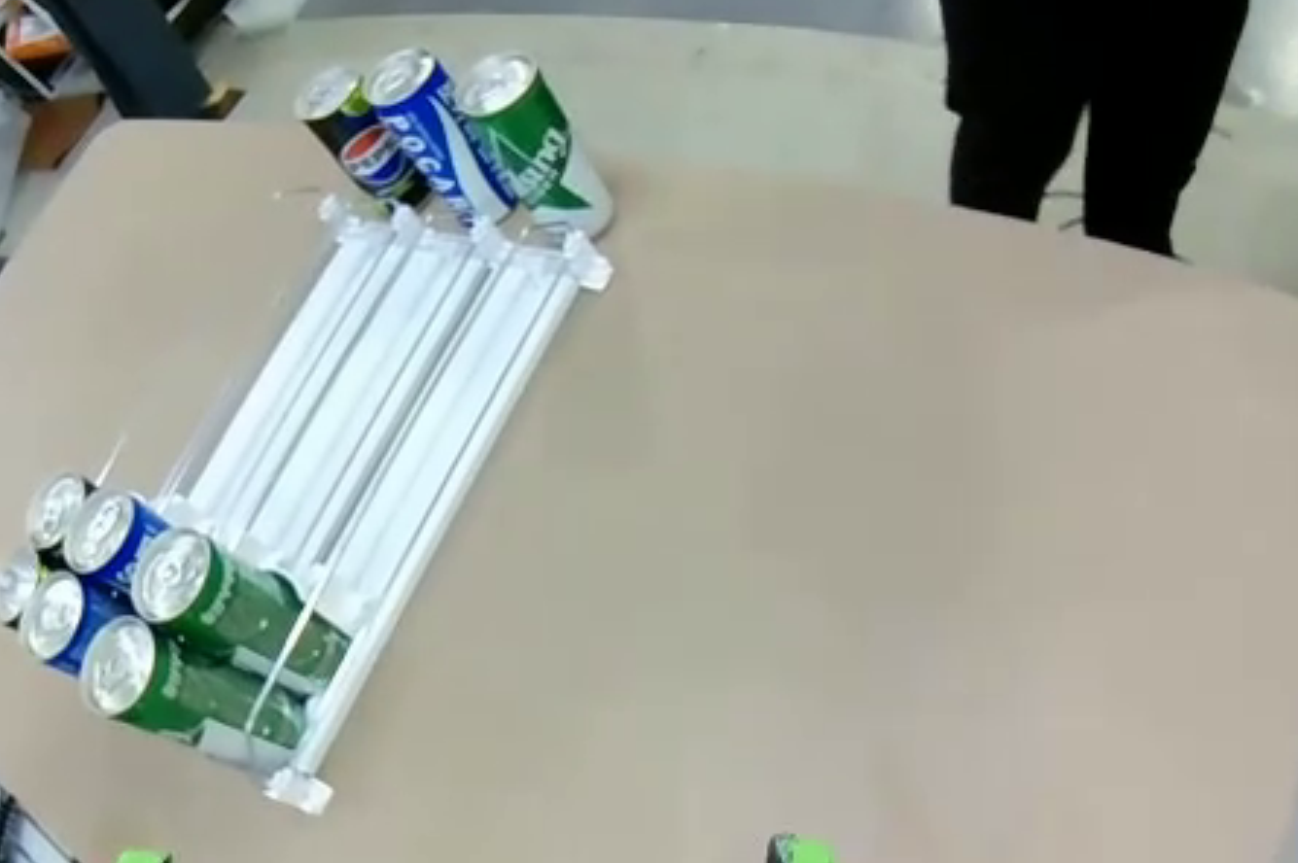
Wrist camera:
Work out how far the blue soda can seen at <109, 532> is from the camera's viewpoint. 0.550 m.
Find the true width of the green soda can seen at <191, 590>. 0.050 m.
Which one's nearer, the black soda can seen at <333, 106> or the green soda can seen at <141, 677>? The green soda can.
